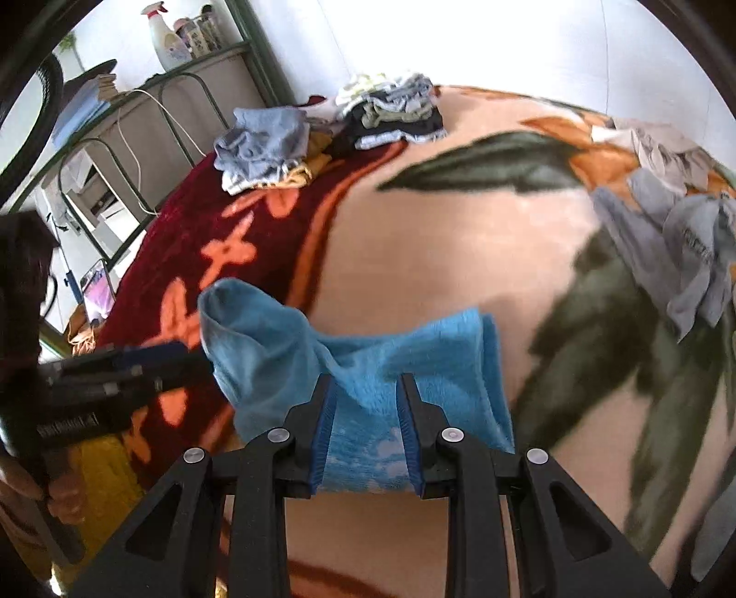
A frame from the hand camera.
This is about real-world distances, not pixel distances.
distance from point <424, 514> to point <502, 482> is roughly 9 centimetres
The distance of point <194, 227> from point <326, 346> is about 31 centimetres.
The distance from the camera to point <413, 427> is 8 centimetres.
The depth of point <326, 346> is 18 centimetres.
The camera is separated from point <194, 227> by 34 centimetres.
The range from the camera to point <502, 482> is 6 centimetres.
When point <371, 526> and point <327, 405> are compared by distance to the camera, the closer is point <327, 405>.
The estimated depth of point <424, 514> from the camera is 13 centimetres.
